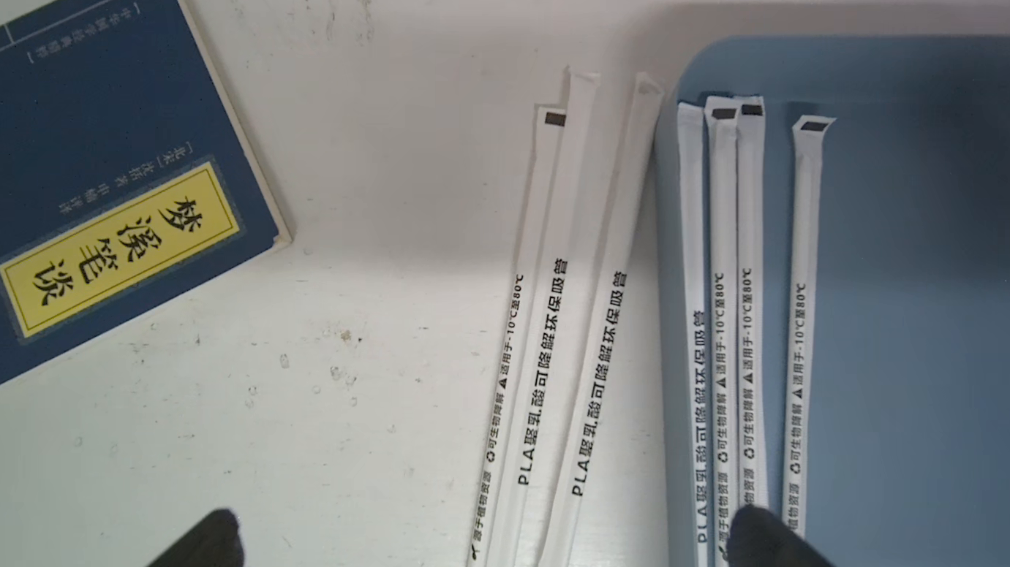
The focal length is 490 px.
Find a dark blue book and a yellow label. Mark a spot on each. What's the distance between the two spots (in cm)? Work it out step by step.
Dark blue book: pixel (35, 184), depth ≈ 20.0 cm
Yellow label: pixel (113, 251), depth ≈ 19.8 cm
Gap across the image ≈ 4.2 cm
Depth gap = 20.0 − 19.8 = 0.2 cm
Distance = √(gap across the image² + depth gap²) = √(4.2² + 0.2²) = 4.2 cm
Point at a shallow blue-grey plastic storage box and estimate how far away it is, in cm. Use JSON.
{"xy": [986, 483], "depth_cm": 21.5}
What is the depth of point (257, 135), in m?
0.214
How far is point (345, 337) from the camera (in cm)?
21.0
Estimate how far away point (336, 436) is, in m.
0.207
